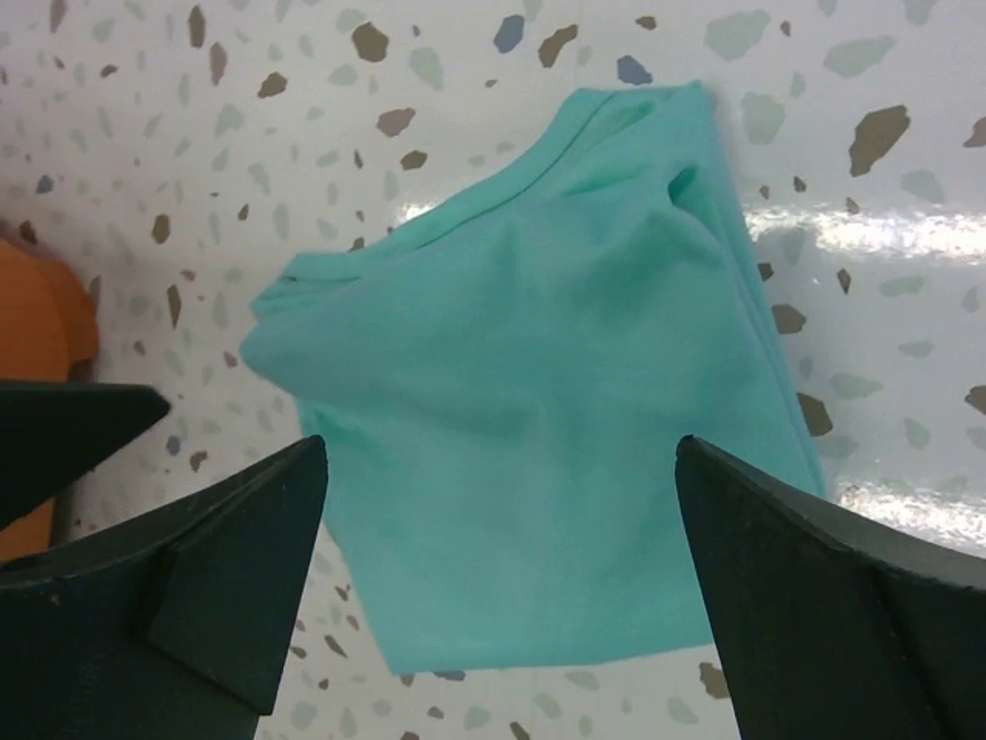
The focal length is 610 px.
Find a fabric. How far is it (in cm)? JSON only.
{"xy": [501, 369], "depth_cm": 25.2}
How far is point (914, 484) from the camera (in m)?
0.225
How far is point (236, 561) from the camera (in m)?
0.099
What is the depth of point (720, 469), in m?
0.121
